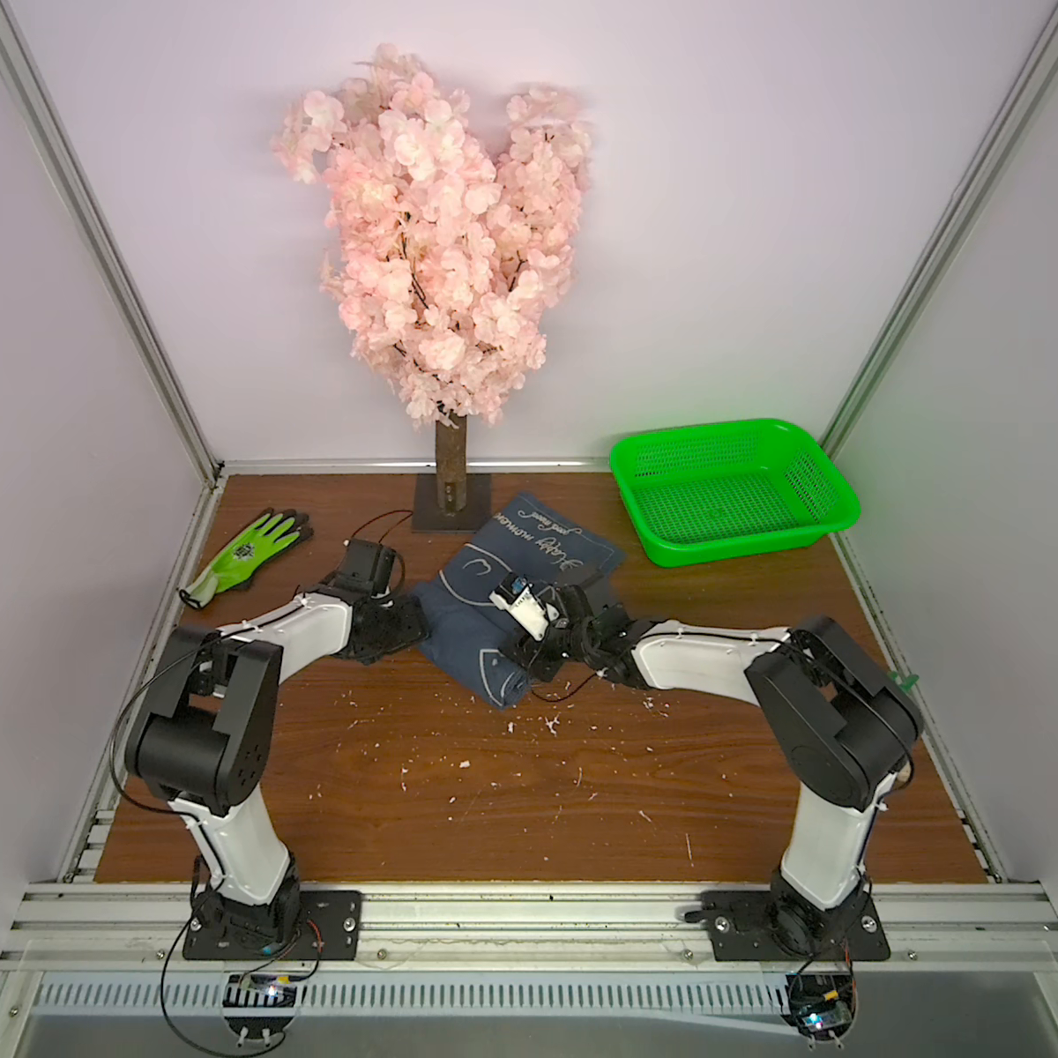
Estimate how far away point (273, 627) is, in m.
0.585
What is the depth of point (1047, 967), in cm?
72.3
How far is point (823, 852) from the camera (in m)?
0.590
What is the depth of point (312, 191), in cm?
71.3
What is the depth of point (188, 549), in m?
1.176
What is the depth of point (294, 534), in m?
1.114
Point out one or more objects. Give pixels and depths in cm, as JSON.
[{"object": "green plastic basket", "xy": [736, 489], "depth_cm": 118.6}, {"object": "pink cherry blossom tree", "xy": [443, 238], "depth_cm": 68.0}, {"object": "aluminium front rail", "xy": [443, 927], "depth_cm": 76.1}]
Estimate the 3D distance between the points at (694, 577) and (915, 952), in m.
0.540
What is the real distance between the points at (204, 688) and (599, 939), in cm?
54.7
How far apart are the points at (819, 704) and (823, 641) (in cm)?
5.5
